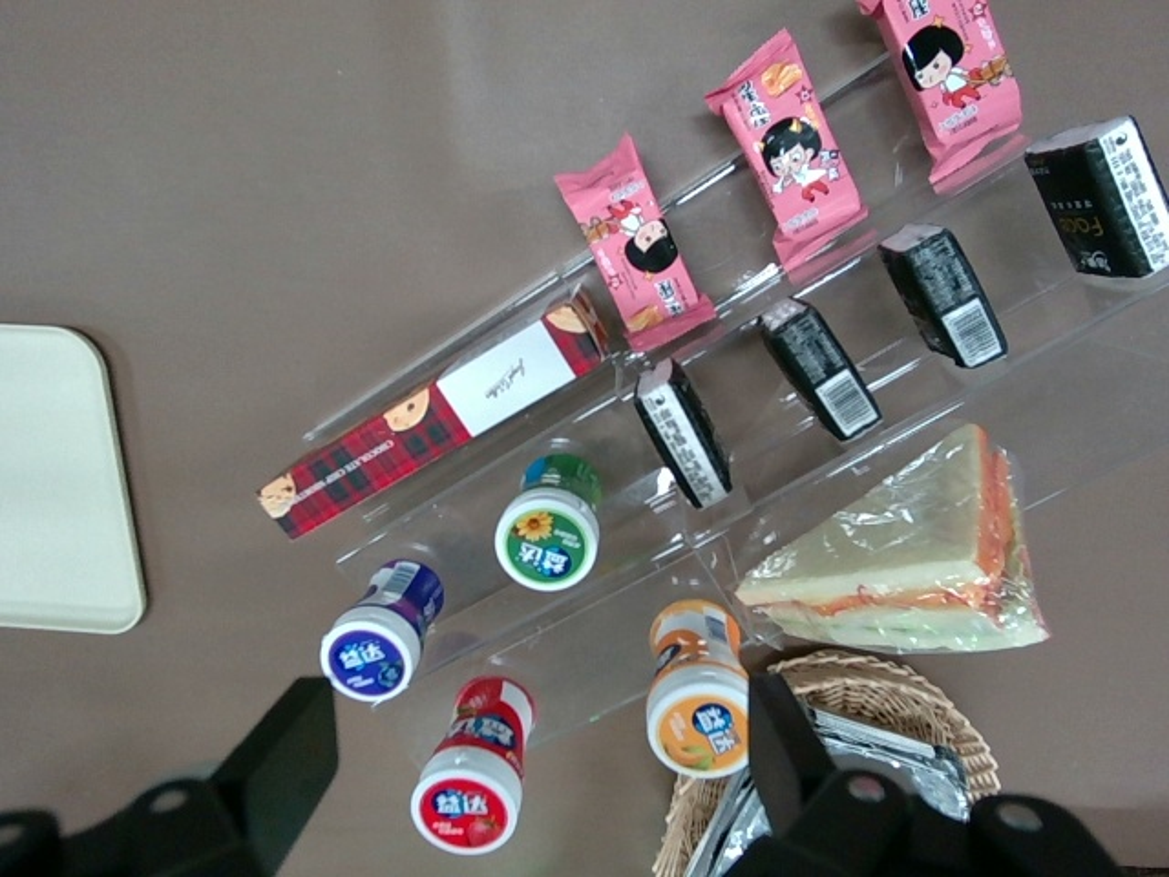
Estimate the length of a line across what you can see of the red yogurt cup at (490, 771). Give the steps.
Physical size ~ 5.0 cm
Opposite edges: (437, 746), (523, 786)
Size in the image = sqrt((523 - 437)**2 + (786 - 746)**2) = 95 px
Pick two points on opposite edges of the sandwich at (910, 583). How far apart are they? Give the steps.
Physical size ~ 8.1 cm
Opposite edges: (855, 501), (956, 651)
Size in the image = sqrt((956 - 855)**2 + (651 - 501)**2) = 181 px
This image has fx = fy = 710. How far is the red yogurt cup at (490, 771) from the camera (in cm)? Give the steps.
Depth = focal length * physical size / size in the image = 710 * 5.0 / 95 = 37.4 cm
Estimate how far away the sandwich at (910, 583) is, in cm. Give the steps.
Depth = focal length * physical size / size in the image = 710 * 8.1 / 181 = 31.8 cm
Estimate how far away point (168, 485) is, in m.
0.575
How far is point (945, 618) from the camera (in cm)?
29.5
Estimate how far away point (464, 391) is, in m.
0.416
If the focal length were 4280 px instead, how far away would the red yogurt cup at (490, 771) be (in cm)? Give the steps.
Depth = focal length * physical size / size in the image = 4280 * 5.0 / 95 = 225.3 cm
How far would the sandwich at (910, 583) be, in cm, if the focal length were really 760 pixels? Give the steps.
Depth = focal length * physical size / size in the image = 760 * 8.1 / 181 = 34.0 cm
